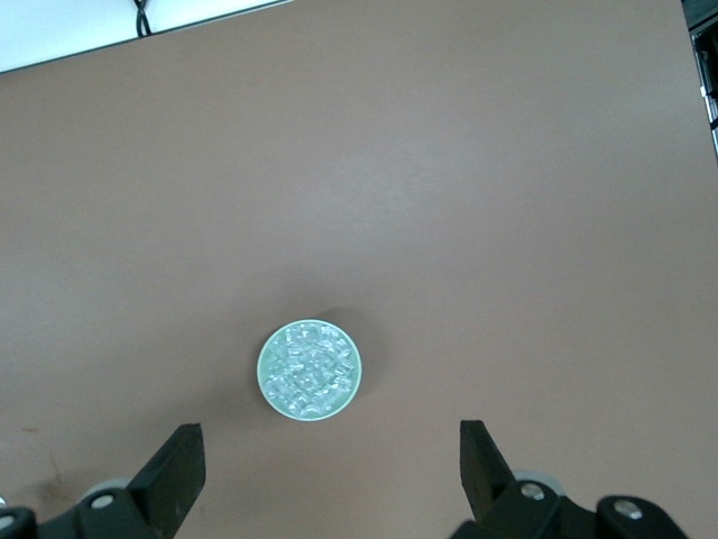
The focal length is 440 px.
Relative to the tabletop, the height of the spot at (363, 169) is 0 centimeters.
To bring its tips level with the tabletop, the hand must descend 45 centimeters.
